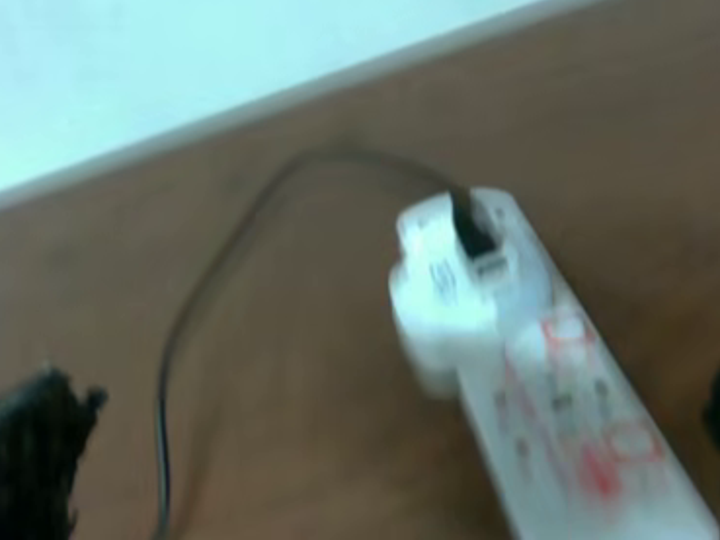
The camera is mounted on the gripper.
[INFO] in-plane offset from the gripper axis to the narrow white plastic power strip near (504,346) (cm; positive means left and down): [-5.6, 10.8]
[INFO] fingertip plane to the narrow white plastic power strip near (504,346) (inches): 6.0
